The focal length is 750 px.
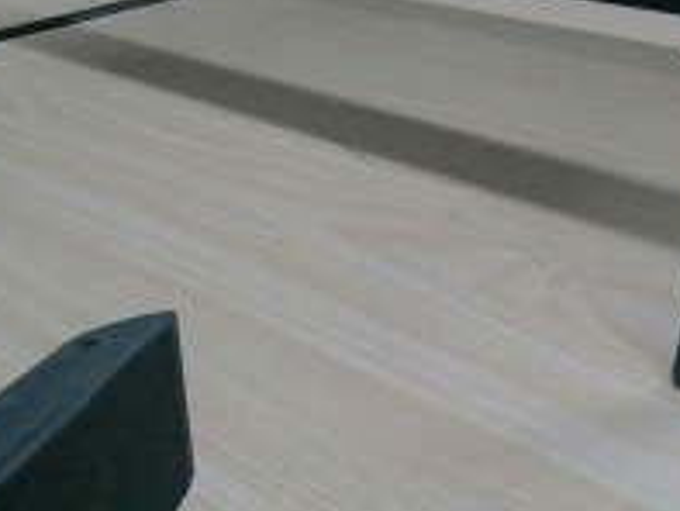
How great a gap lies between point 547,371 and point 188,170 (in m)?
0.117

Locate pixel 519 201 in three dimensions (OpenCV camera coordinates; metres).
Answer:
(0.043, -0.013, 0.178)

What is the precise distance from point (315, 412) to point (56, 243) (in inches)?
3.26

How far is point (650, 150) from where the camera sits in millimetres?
201

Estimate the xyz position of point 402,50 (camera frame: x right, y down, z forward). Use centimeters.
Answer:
(2.5, -7.9, 29.4)

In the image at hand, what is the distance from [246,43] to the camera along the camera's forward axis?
1.016 ft

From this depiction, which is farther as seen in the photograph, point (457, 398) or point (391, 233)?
point (391, 233)

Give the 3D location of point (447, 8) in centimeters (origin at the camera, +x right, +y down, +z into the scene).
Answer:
(5.1, -11.5, 35.3)

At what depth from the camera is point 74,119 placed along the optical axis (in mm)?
242

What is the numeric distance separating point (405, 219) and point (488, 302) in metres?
0.038

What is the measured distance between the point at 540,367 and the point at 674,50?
0.695 ft

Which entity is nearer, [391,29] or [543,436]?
[543,436]

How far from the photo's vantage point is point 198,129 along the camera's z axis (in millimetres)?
230

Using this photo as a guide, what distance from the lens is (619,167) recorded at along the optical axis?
0.191m

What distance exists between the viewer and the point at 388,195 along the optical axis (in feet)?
0.604

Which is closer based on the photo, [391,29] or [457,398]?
[457,398]

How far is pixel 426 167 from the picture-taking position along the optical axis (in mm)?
198

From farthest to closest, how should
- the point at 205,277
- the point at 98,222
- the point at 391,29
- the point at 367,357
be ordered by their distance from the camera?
the point at 391,29 → the point at 98,222 → the point at 205,277 → the point at 367,357

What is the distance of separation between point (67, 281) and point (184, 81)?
126mm

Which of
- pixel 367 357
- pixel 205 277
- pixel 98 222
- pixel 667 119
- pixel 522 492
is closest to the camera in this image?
pixel 522 492

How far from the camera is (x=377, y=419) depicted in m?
0.117

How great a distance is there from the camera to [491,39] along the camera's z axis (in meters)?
0.304

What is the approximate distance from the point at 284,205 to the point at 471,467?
93 millimetres
